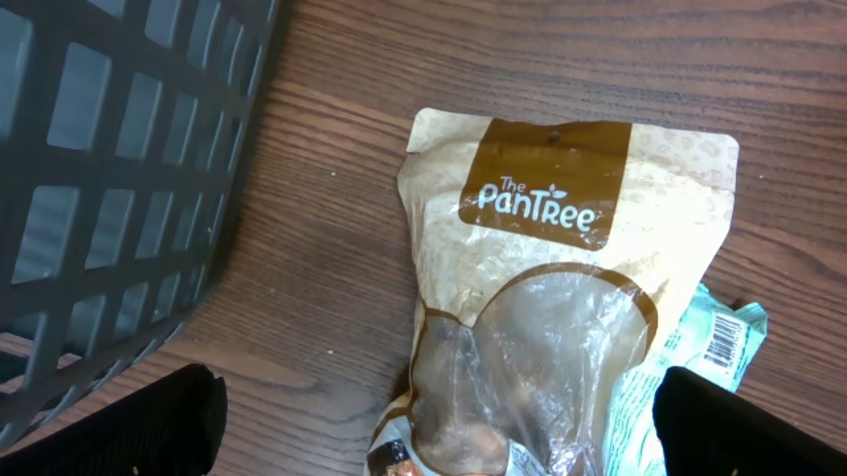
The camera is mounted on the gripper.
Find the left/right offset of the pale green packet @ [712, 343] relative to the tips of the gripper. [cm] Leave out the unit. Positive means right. +14.5
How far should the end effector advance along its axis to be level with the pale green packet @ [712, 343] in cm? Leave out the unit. 10.0
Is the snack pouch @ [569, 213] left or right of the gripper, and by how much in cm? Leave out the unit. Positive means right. +6.6
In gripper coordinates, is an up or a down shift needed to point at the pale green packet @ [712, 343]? down
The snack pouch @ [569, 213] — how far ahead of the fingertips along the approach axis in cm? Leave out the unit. 10.9
